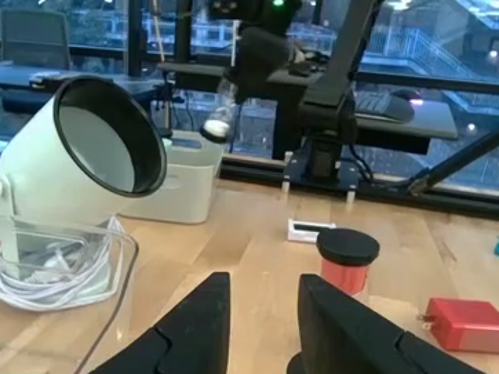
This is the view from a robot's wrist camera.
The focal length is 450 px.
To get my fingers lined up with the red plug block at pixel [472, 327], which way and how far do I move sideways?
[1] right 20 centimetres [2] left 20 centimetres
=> 1
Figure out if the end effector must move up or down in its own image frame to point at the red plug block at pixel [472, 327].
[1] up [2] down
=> 2
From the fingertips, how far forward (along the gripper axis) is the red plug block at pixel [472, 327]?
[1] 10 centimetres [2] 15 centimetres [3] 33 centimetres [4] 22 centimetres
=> 4
